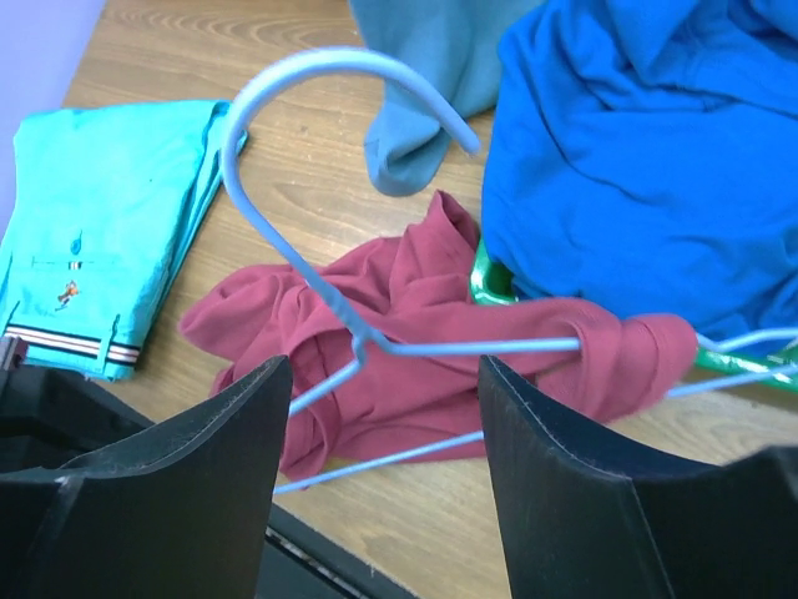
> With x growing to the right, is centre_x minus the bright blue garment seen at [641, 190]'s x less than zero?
Yes
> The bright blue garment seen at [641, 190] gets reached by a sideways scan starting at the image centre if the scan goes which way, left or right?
Right
